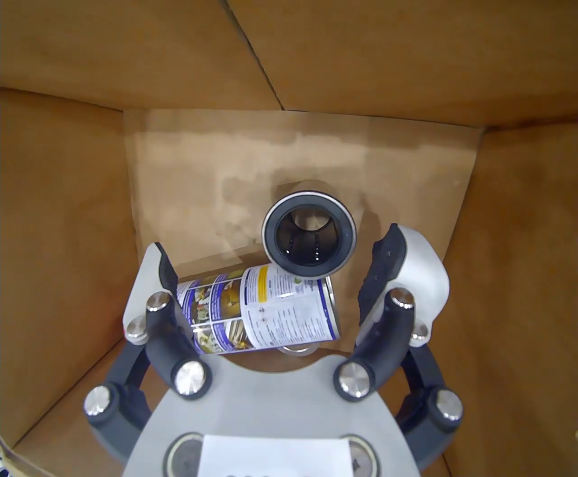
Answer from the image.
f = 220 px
**Question:** How far off is the brown cardboard box located at x=67, y=225 from whoever took this picture (inches)? Leave out the unit.
**Answer:** 6

**Question:** how far away is the point at x=429, y=129 from the camera in this shot
Measure in inches. Leave out the unit.
**Answer:** 6

**Question:** what is distance of the point at x=227, y=308 to the camera
Measure in inches. Leave out the unit.
**Answer:** 6

**Question:** Camera-to-point at x=480, y=334 range (inches)? Leave out the unit.
**Answer:** 5

**Question:** The point at x=64, y=321 — depth (inches)? Leave out the unit.
**Answer:** 6

**Question:** How far is the point at x=260, y=93 from where the picture was taken (inches)? Leave out the unit.
**Answer:** 5

**Question:** What distance separates the point at x=186, y=138 from the camera (inches)? Leave out the unit.
**Answer:** 7

